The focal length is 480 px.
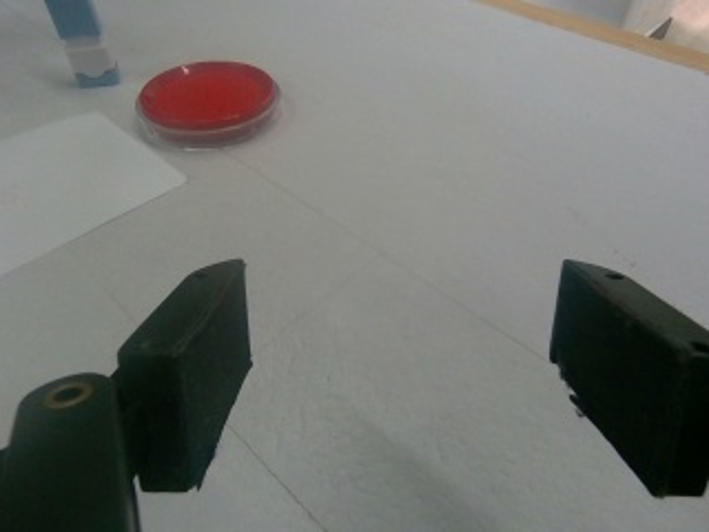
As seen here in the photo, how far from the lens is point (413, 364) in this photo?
16.8cm

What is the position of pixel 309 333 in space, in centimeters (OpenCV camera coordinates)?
(-1.7, 2.5, 17.6)

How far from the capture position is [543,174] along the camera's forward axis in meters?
0.25

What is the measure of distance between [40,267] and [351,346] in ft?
0.43

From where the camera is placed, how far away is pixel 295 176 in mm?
242

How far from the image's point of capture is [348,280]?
194 mm

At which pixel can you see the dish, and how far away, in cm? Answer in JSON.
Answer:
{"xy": [209, 100], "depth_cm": 26.7}

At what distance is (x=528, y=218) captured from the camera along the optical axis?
0.22 metres

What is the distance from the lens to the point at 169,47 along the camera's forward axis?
34.6cm

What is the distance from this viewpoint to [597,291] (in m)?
0.09

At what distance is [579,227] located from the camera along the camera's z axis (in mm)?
220

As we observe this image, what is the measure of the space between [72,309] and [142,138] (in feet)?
0.39

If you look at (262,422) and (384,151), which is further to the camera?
(384,151)

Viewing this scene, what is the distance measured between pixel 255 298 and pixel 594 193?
0.565 ft

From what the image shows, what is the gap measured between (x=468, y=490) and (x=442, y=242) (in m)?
0.10

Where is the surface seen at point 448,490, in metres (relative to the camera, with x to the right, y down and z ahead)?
(0.027, 0.065, 0.138)

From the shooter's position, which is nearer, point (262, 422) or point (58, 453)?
point (58, 453)
